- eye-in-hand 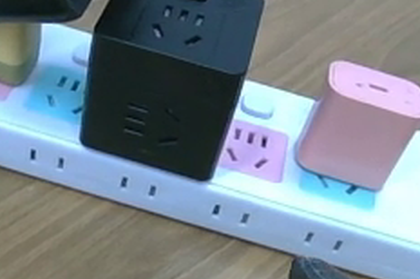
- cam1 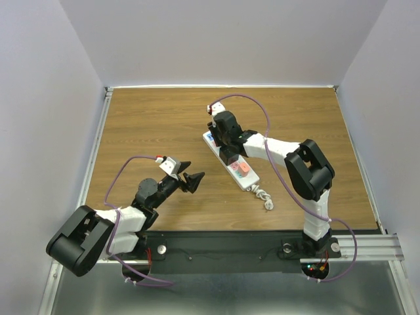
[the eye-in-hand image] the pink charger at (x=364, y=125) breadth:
4.1 cm
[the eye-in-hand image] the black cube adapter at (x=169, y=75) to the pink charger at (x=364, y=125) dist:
8.6 cm
